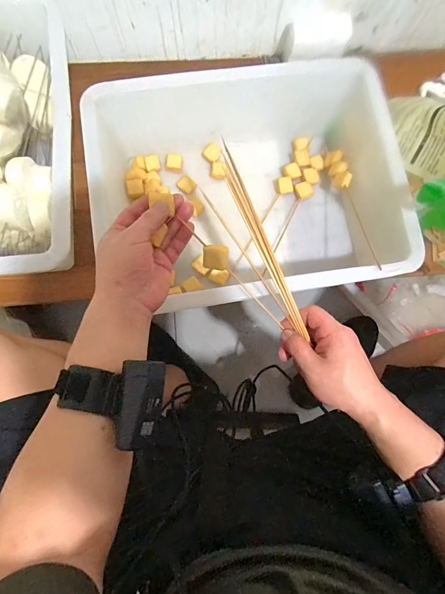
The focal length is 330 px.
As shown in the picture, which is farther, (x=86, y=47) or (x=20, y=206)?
(x=86, y=47)

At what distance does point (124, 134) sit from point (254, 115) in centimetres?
20.5

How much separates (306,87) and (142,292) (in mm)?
419

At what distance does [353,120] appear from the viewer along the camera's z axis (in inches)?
19.77

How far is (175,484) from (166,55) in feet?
2.238

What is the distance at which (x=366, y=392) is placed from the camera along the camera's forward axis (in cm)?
32.9

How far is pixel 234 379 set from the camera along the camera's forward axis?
31.00 inches

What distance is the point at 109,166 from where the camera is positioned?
1.520 feet

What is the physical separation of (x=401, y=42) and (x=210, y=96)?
1.273ft

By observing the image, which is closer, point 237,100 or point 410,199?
point 410,199

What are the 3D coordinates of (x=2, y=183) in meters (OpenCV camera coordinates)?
(-0.272, -0.141, 0.411)

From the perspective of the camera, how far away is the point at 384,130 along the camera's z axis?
1.494 ft

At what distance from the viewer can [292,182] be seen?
553 mm

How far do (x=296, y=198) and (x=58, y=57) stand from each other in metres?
0.398

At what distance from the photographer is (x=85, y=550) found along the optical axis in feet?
0.802

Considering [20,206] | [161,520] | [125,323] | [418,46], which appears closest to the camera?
[125,323]

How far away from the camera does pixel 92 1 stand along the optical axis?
0.497m

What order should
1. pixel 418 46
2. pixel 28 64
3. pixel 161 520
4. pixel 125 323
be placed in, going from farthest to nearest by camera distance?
1. pixel 418 46
2. pixel 28 64
3. pixel 161 520
4. pixel 125 323

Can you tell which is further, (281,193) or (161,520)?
(281,193)

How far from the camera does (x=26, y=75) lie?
0.475 meters

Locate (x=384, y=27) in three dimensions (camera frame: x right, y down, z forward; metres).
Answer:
(0.279, -0.463, 0.572)

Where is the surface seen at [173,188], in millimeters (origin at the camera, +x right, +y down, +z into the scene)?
(-82, -182, 556)

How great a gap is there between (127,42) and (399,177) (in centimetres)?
49.4
